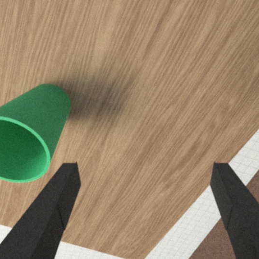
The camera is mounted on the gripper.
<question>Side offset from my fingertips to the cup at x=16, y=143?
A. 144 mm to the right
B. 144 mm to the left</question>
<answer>B</answer>
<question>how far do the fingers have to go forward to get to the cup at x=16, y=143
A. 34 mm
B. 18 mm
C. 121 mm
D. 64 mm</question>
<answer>C</answer>
